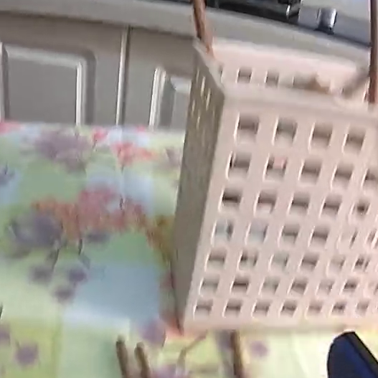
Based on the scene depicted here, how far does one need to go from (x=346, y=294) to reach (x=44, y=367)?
0.175 metres

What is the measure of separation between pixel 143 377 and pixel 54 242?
0.125m

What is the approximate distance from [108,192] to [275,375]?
0.671 ft

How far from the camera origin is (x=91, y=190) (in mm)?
364

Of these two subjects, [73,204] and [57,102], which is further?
[57,102]

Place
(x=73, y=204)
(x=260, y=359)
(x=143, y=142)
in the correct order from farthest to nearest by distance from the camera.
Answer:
(x=143, y=142) → (x=73, y=204) → (x=260, y=359)

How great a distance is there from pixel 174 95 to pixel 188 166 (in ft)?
1.822

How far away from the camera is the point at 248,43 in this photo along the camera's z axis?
0.670 meters

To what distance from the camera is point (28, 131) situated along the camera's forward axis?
0.443m

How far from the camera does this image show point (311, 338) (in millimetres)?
258

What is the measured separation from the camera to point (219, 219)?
0.204 metres

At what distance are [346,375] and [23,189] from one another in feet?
1.020

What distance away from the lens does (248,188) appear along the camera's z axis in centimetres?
19.6

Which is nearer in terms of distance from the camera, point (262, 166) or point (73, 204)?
point (262, 166)

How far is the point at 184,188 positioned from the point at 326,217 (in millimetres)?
86

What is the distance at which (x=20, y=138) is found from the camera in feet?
1.399

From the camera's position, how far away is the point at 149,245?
1.031ft

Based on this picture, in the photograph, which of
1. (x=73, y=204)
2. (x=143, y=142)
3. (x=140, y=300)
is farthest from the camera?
(x=143, y=142)

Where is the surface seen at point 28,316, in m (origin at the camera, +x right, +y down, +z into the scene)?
(-0.094, 0.075, 0.240)

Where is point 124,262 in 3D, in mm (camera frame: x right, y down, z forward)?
(-43, 49, 295)

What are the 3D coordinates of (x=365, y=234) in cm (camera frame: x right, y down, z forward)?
(9.3, 2.3, 21.9)

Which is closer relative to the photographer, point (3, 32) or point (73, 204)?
point (73, 204)

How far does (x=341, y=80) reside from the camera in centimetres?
25.6
